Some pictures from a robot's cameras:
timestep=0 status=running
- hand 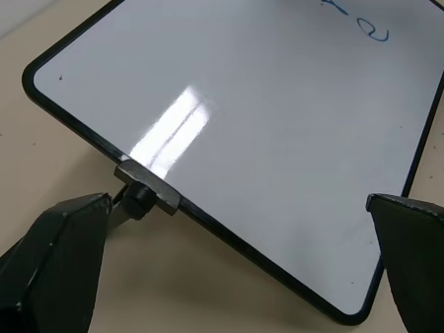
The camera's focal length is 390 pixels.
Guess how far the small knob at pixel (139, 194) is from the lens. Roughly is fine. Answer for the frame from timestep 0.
164 millimetres
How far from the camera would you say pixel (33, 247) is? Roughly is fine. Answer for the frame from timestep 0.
66 millimetres
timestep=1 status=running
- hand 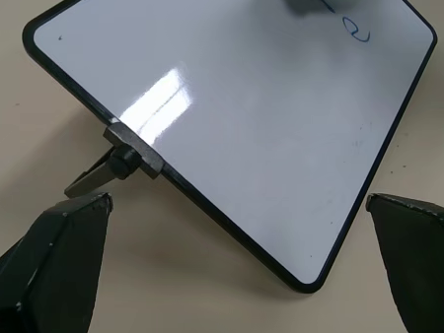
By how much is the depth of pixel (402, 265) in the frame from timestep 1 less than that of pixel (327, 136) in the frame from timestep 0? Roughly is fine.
134 millimetres
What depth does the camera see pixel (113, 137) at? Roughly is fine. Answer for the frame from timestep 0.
175 millimetres
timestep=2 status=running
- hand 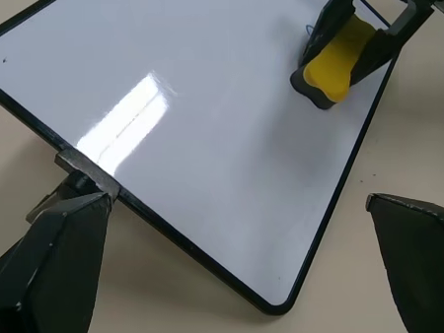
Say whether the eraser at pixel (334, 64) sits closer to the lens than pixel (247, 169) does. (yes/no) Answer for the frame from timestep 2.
no
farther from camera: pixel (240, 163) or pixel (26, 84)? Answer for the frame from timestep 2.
pixel (240, 163)
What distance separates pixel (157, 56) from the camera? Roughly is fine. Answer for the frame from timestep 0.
203 millimetres
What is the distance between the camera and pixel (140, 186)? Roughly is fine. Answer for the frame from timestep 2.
184 millimetres
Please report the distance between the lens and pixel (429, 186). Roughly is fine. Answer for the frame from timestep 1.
246 millimetres
